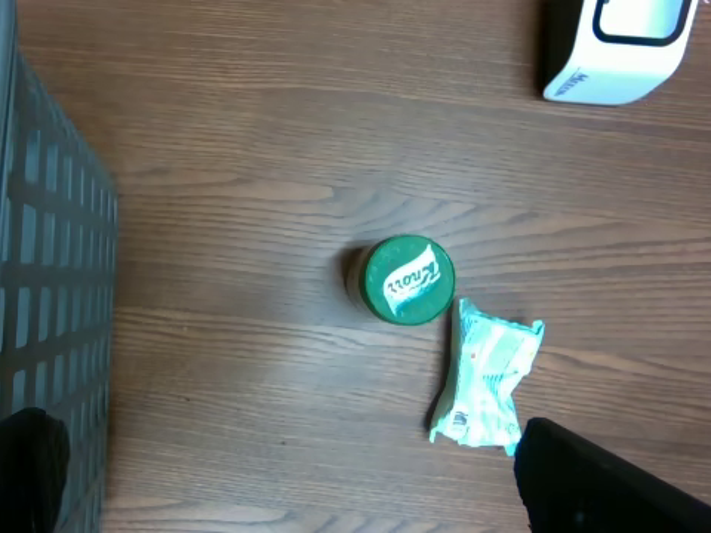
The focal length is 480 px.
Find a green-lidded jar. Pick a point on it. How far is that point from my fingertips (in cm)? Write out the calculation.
Where the fingertips would meet: pixel (281, 437), depth ~ 9.5 cm
Green-lidded jar: pixel (400, 279), depth ~ 33.5 cm
Ahead = object depth - fingertip depth = 33.5 - 9.5 = 24.0 cm
Right of the fingertips ~ 8.1 cm
Down from the fingertips ~ -2.6 cm
Total distance = sqrt(ahead**2 + right**2 + down**2) = sqrt(24.0**2 + 8.1**2 + (-2.6)**2) = 25.5 cm
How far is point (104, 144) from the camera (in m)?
0.42
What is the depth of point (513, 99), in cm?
43.5
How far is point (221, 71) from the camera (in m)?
0.43
